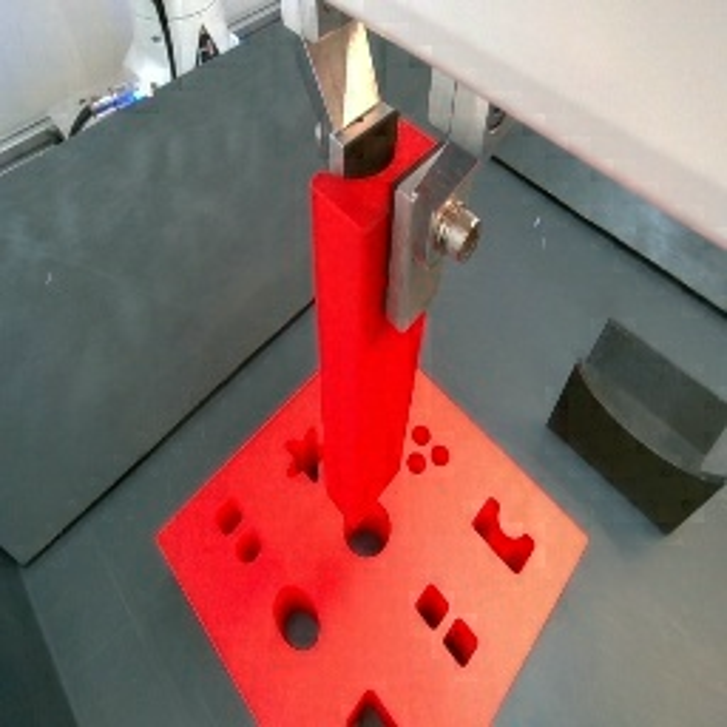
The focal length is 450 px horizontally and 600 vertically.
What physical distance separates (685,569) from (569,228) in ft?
1.04

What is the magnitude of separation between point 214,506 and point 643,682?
1.098 feet

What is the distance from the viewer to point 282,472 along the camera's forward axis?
13.86 inches

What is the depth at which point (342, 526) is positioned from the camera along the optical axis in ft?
1.09

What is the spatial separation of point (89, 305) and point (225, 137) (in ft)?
0.56

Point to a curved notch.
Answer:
[640,421]

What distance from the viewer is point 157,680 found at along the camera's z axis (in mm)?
330

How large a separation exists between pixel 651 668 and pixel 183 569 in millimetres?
351

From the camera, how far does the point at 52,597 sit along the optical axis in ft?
1.17

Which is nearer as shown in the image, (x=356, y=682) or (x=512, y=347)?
(x=356, y=682)

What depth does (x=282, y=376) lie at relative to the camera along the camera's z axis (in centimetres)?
45.4

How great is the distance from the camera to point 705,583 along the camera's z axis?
358 millimetres

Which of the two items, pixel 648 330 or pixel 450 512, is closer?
pixel 450 512

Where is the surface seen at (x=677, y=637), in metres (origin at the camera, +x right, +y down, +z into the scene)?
(0.248, 0.157, 0.339)

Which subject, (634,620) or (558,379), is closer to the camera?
(634,620)

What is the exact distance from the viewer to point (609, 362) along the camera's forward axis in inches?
17.41

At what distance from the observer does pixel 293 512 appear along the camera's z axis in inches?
13.27

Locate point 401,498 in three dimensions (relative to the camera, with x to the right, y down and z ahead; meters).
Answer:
(0.036, 0.076, 0.341)
